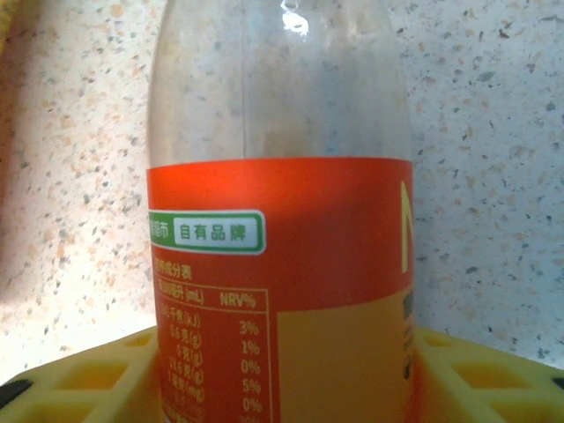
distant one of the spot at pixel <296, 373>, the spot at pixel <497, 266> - The spot at pixel <497, 266>.
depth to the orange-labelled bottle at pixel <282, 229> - 5.9 cm.
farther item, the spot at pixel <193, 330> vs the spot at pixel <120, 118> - The spot at pixel <120, 118>.
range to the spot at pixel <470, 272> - 10.8 cm.
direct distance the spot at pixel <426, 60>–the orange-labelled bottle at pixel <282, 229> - 8.0 cm.
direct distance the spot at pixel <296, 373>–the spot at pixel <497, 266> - 8.1 cm.
